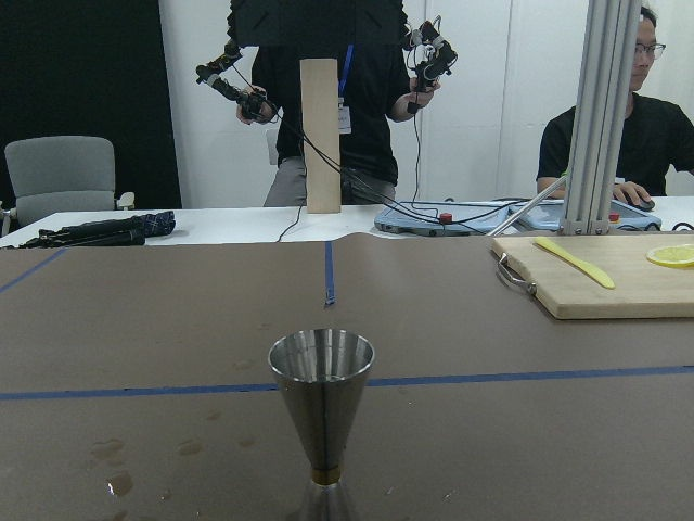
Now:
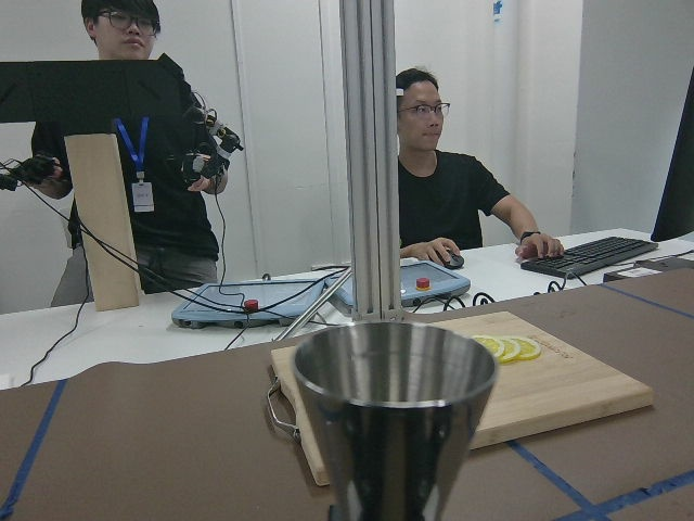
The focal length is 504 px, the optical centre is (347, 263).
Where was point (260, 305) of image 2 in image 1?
[454, 219]
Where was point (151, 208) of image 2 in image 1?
[348, 131]
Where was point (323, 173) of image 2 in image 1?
[496, 114]
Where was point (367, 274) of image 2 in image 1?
[582, 184]
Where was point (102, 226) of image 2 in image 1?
[321, 139]
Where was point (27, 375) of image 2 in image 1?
hidden
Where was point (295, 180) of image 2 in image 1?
[467, 120]
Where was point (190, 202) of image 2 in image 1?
[378, 128]
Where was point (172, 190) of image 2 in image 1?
[366, 115]
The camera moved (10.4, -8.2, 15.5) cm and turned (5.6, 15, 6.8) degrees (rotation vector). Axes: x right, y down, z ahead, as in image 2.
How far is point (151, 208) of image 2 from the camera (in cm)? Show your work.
In image 1: (348, 131)
Lens distortion: small
Corrected for the turn = (348, 131) rotated by (-5.6, -15, -6.8) degrees = (201, 187)
Disparity in x = 201 − 151 = 50 px
Pixels from centre = 201 − 347 = -146 px
Depth = (focal length × move right − pixels from centre × move ahead) ÷ disparity = (504 × 10.4 − (-146) × 15.5) ÷ 50 = (5241.6 − (-2263)) ÷ 50 = 7504.6 ÷ 50 = 150.1 cm
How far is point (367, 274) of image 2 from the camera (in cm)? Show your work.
In image 1: (582, 184)
Lens distortion: small
Corrected for the turn = (582, 184) rotated by (-5.6, -15, -6.8) degrees = (427, 221)
Disparity in x = 427 − 367 = 60 px
Pixels from centre = 427 − 347 = 80 px
Depth = (focal length × move right − pixels from centre × move ahead) ÷ disparity = (504 × 10.4 − 80 × 15.5) ÷ 60 = (5241.6 − 1240) ÷ 60 = 4001.6 ÷ 60 = 66.7 cm
